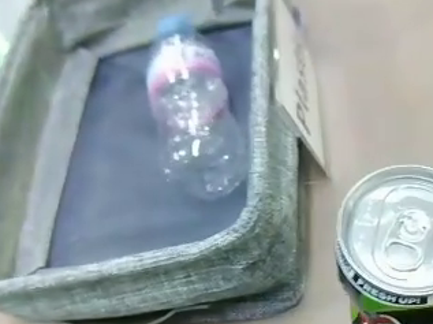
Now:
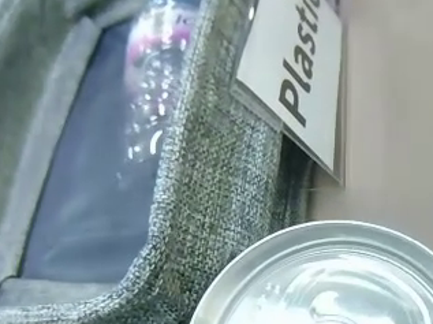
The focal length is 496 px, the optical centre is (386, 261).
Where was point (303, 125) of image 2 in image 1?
[309, 134]
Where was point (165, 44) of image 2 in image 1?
[184, 74]
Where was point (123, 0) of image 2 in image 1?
[118, 35]
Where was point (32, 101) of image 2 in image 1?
[41, 119]
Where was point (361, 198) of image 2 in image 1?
[345, 188]
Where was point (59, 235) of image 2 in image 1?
[87, 230]
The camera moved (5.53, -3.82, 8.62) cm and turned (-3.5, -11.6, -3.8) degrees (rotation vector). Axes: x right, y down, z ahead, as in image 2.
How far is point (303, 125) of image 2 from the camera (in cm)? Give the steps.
In image 1: (309, 134)
Lens distortion: too large to triangulate
Depth by eye ~ 21.3 cm
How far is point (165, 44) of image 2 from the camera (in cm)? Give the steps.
In image 1: (184, 74)
Lens distortion: too large to triangulate
Depth by eye ~ 22.7 cm
